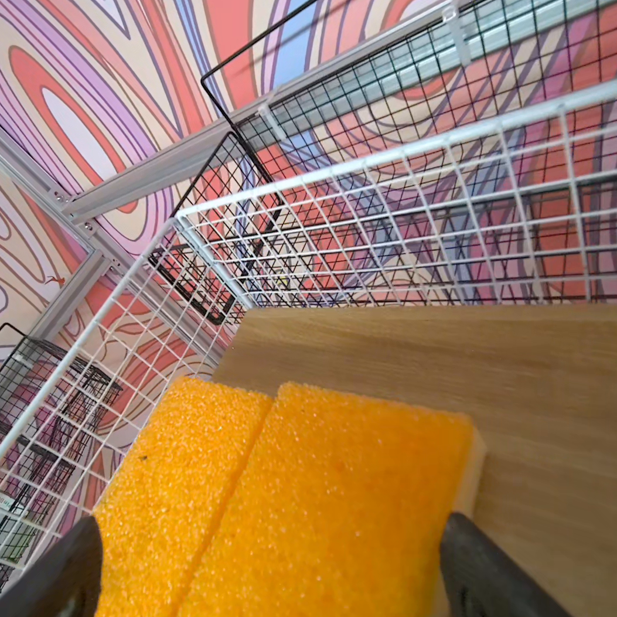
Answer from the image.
In image terms, is the orange-topped sponge @ x=316, y=578 left of the end effector? Answer yes or no. Answer: no
Range to the orange-topped sponge @ x=316, y=578, in centimeters? Answer: 10.6 cm or so.
In the image, to point at the orange-topped sponge @ x=316, y=578, up or down for the end effector? Answer: Direction: down.
